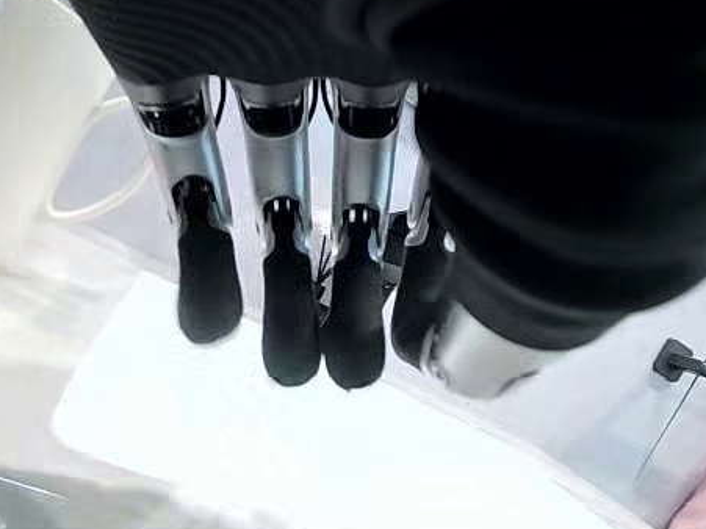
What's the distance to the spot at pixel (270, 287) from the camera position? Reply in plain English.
0.126 meters, roughly.

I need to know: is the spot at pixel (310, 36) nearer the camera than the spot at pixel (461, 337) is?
Yes

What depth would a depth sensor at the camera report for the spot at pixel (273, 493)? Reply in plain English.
Roughly 0.173 meters.

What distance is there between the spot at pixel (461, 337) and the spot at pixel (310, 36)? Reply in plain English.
My estimate is 0.064 meters.

